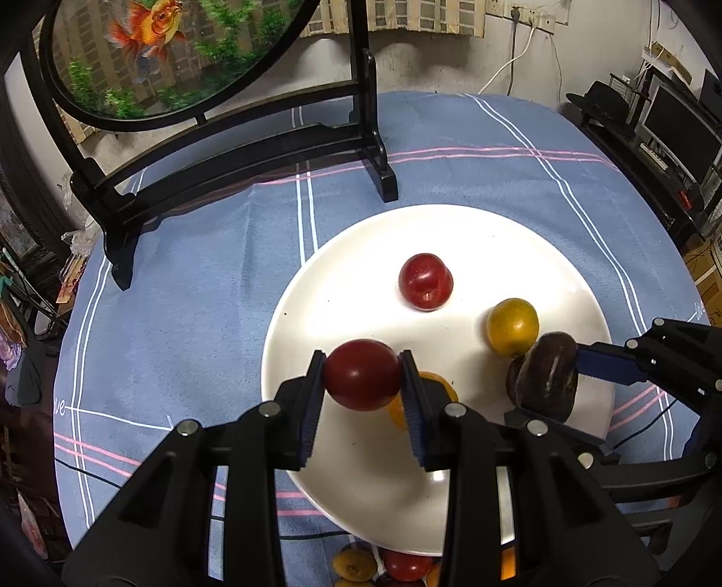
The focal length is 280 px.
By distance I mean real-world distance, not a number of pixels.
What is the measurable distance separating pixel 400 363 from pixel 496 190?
245mm

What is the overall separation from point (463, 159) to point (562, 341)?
0.873ft

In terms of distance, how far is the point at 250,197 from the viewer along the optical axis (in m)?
0.292

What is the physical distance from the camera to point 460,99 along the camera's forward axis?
0.374 m

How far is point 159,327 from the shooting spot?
0.706 feet

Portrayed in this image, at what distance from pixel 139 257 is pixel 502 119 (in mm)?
557

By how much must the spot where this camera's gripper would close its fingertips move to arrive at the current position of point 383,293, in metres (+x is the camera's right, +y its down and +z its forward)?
(0.018, -0.030, 0.081)

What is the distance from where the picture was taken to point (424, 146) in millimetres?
313

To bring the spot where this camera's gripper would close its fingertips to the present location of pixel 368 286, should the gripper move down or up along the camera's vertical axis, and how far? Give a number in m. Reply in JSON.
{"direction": "up", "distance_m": 0.034}

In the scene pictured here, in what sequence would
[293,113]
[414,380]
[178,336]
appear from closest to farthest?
1. [414,380]
2. [178,336]
3. [293,113]

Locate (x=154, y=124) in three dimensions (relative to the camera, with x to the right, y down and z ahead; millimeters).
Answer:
(-210, -164, 186)

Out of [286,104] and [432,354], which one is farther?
[286,104]

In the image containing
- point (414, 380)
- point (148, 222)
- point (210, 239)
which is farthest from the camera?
point (148, 222)

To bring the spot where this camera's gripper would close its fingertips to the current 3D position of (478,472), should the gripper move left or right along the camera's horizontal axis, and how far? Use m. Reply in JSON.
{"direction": "right", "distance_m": 0.028}

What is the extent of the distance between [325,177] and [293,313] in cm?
19.1

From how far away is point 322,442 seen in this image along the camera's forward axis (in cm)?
15.5

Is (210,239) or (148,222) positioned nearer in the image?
(210,239)

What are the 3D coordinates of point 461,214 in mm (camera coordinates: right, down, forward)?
(85, -61, 219)

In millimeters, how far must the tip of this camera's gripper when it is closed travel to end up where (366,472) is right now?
85

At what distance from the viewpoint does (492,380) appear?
0.173m

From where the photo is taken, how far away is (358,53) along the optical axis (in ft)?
0.646

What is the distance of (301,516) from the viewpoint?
0.445ft

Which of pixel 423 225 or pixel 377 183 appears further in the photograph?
pixel 377 183

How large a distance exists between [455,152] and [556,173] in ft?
0.463

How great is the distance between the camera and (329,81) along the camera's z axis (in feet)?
2.399

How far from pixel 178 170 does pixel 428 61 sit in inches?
34.54

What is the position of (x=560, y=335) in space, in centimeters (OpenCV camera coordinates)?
(9.1, 2.2, 10.1)
